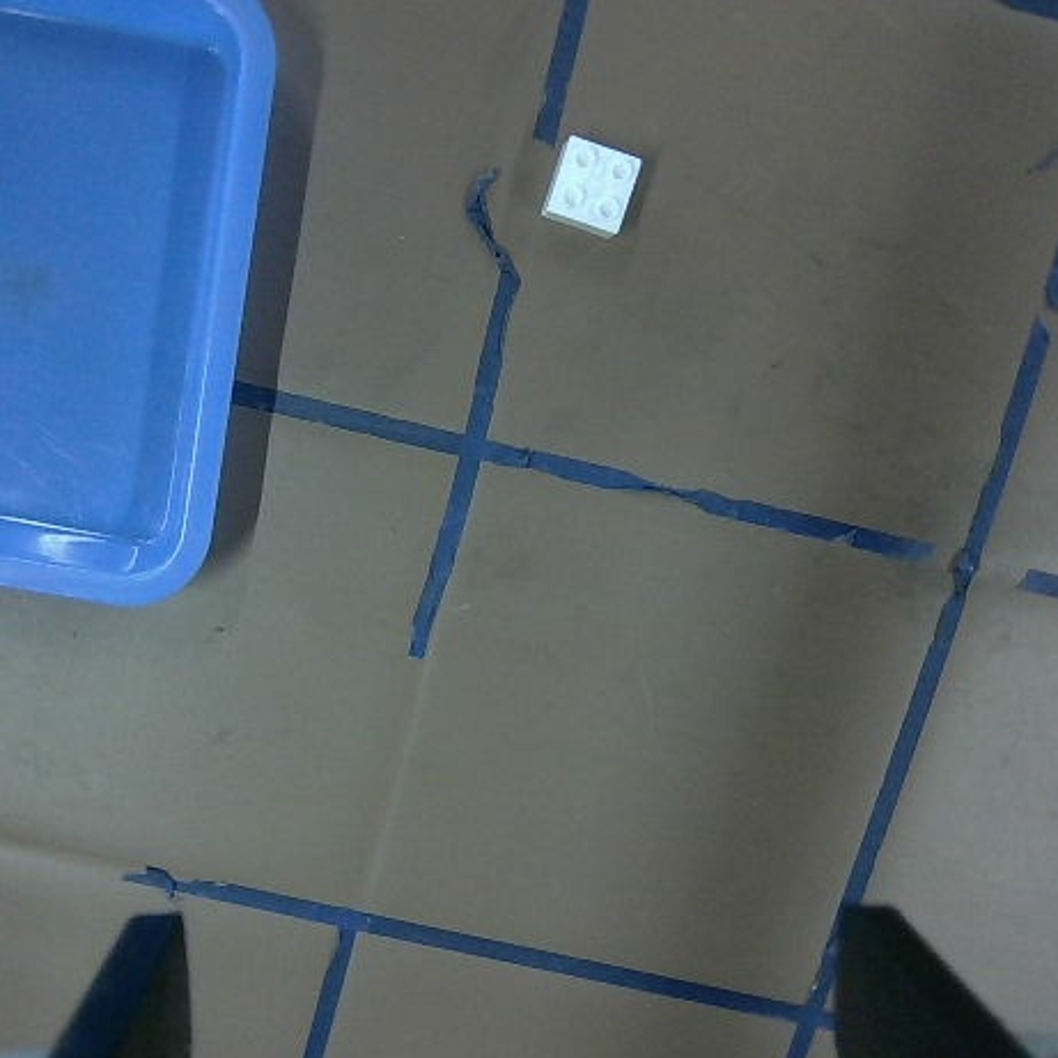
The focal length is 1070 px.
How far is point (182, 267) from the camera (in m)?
0.47
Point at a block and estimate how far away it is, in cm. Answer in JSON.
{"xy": [593, 182], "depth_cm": 44.2}
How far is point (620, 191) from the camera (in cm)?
44.3
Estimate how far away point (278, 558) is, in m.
0.49
